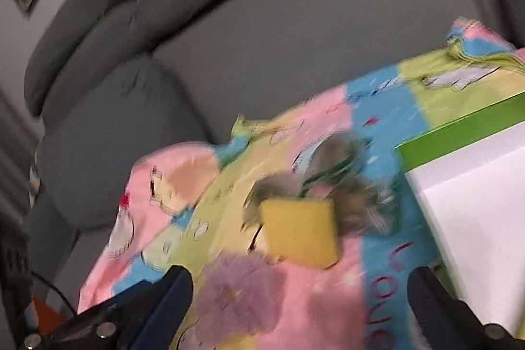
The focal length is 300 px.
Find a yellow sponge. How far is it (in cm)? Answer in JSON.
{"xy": [298, 228], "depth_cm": 29.3}
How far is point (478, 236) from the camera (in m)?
0.231
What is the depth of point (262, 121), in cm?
69.0
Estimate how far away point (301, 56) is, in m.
0.596
